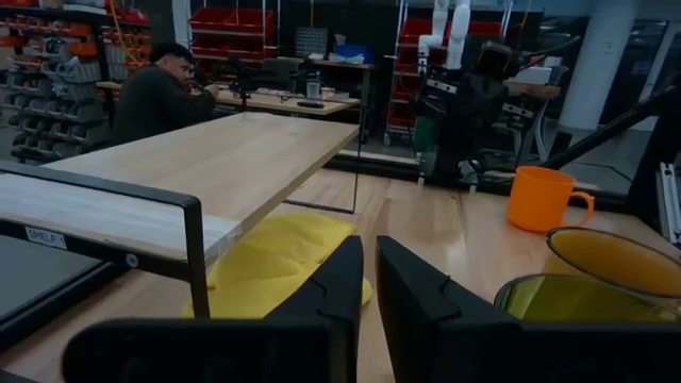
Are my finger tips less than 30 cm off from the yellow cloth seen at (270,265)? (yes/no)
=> Yes
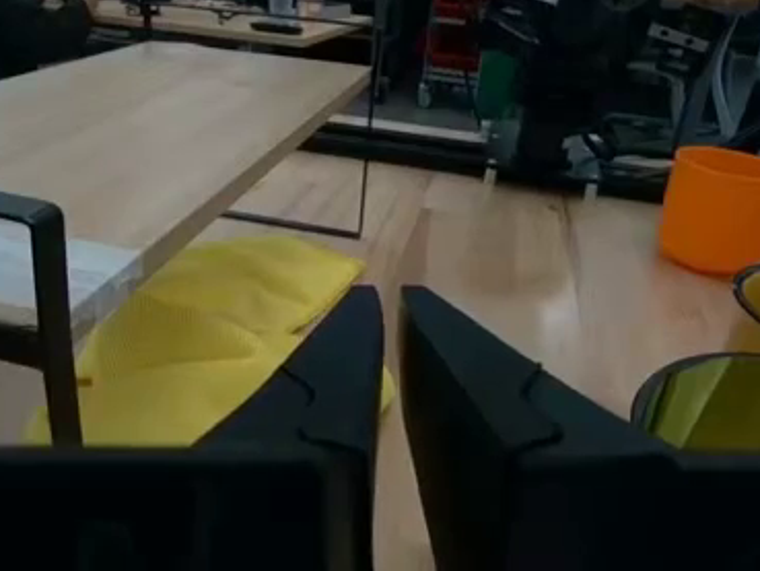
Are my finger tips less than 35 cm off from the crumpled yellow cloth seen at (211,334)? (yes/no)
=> Yes
